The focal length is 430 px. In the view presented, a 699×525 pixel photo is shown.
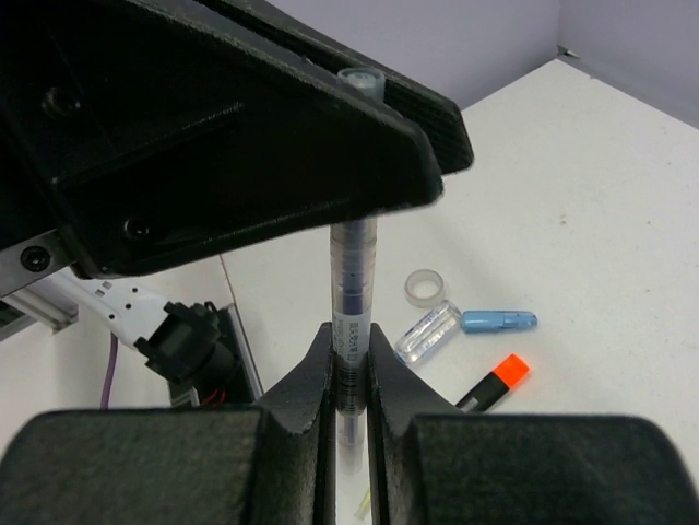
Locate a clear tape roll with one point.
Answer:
(425,288)

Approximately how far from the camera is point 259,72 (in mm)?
69

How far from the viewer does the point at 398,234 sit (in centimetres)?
64.3

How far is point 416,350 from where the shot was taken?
506mm

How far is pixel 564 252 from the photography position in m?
0.546

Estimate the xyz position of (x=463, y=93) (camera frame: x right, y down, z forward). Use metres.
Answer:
(0.196, -0.326, 0.795)

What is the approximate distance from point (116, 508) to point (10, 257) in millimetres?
89

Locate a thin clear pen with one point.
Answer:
[353,273]

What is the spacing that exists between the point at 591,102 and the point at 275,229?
763 mm

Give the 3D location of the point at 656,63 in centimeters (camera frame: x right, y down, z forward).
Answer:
(45.3, -31.1, 64.3)

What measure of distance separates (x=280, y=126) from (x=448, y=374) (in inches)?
18.32

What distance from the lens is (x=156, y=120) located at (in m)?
0.083

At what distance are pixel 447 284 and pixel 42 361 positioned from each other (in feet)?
2.175

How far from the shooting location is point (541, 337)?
492 mm

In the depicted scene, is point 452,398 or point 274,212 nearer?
point 274,212

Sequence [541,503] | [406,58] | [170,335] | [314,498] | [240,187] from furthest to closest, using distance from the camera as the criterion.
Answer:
[406,58] → [170,335] → [240,187] → [314,498] → [541,503]

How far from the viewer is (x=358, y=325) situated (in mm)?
114

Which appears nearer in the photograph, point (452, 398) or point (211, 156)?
point (211, 156)

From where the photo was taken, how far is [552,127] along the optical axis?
678 millimetres
